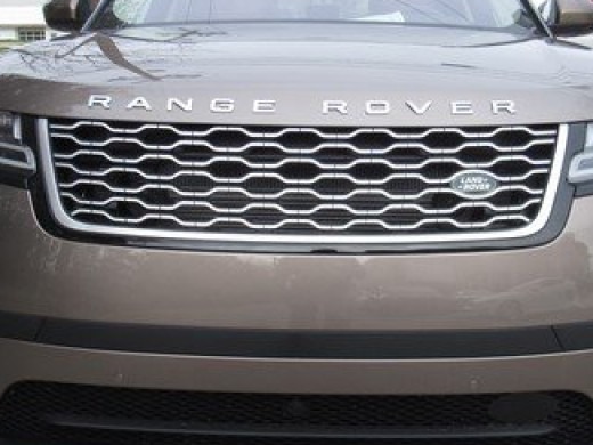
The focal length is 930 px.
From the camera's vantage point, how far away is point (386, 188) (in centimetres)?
207

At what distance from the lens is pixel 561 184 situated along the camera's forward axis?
6.91 ft

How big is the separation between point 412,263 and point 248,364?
0.41 metres

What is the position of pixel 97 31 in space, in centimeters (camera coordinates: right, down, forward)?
(-66, -64, 312)

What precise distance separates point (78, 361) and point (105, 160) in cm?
45

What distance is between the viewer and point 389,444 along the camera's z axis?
2.09m

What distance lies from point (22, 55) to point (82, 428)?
1.07 meters

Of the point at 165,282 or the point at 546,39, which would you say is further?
the point at 546,39

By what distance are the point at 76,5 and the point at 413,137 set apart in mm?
2022

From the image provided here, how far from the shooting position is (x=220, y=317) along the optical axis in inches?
77.9

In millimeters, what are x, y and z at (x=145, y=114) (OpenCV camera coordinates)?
(-340, -242, 2099)

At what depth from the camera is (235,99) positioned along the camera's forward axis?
2096 millimetres

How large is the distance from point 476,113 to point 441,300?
1.43 feet

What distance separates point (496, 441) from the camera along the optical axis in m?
2.11

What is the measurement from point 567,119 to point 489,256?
40 cm

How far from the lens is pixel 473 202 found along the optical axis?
2067mm

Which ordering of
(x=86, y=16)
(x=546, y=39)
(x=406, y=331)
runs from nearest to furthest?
1. (x=406, y=331)
2. (x=546, y=39)
3. (x=86, y=16)

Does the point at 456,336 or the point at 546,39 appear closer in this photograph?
the point at 456,336

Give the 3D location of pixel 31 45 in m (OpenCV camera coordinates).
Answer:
(-0.79, -0.53, 2.80)

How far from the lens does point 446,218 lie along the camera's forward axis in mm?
2066

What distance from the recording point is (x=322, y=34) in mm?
2762

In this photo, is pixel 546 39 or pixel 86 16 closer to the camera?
pixel 546 39

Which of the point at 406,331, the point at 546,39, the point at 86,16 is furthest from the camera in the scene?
the point at 86,16
